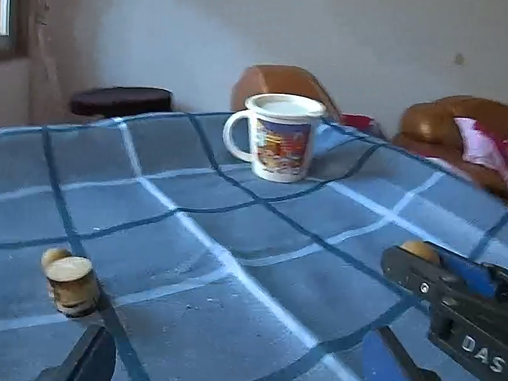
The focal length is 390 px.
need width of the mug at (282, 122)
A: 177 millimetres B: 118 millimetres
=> B: 118 millimetres
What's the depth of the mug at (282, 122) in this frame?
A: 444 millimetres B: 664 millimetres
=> A: 444 millimetres
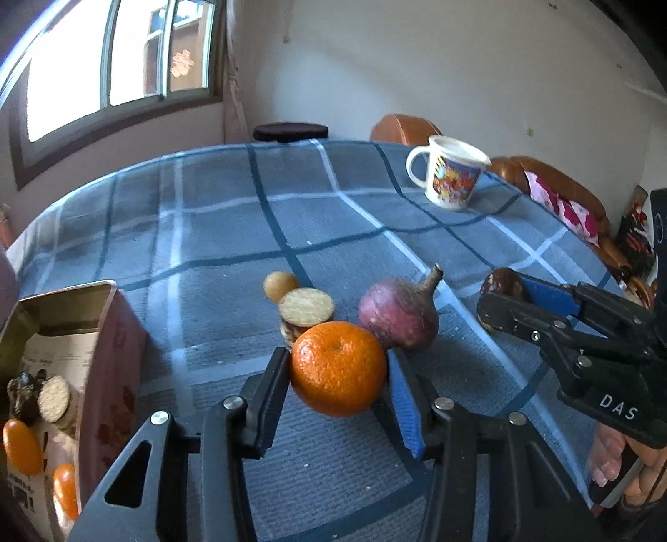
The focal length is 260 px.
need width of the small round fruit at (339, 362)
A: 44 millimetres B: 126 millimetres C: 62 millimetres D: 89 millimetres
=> A: 44 millimetres
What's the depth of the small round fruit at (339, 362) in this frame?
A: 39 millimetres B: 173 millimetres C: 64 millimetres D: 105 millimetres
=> D: 105 millimetres
